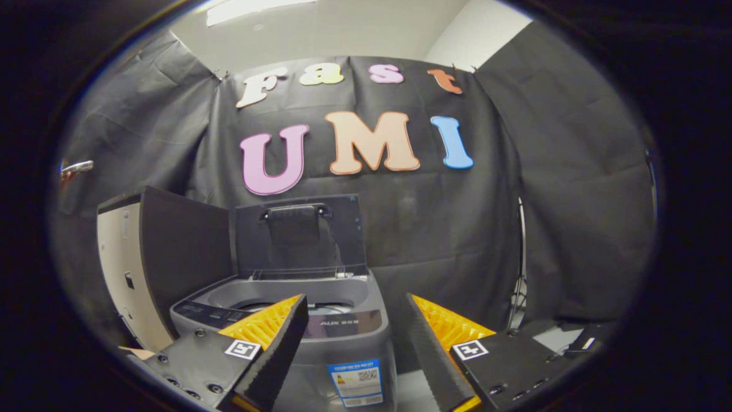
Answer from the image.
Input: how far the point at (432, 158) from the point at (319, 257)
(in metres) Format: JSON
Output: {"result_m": 0.571}
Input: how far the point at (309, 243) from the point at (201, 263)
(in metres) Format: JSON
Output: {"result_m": 0.265}
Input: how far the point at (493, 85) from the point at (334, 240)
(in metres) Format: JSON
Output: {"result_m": 1.284}
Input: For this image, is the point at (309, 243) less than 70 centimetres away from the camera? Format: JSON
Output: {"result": true}
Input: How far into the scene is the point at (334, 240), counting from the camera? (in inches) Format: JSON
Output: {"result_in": 18.3}
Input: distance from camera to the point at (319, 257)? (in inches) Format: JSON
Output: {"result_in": 17.9}
